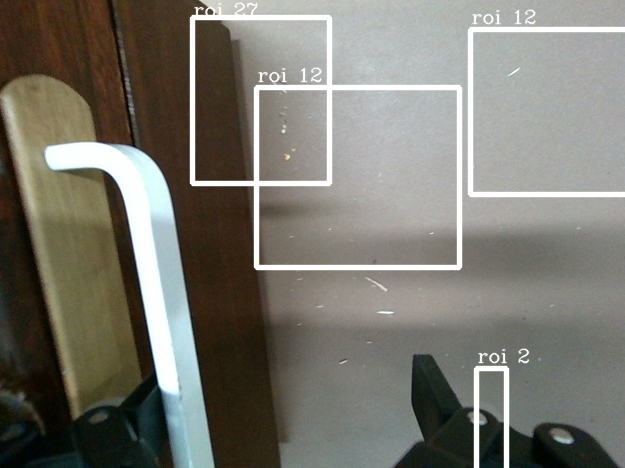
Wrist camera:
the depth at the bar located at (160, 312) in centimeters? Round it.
12 centimeters
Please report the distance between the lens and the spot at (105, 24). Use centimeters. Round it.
14 centimeters
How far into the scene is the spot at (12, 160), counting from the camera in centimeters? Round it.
11 centimeters
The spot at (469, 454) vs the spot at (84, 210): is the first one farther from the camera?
no
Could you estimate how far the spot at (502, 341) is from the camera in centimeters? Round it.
24 centimeters
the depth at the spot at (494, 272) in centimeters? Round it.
23 centimeters
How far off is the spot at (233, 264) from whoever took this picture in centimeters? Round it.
23 centimeters
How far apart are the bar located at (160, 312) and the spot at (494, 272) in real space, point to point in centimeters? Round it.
19 centimeters
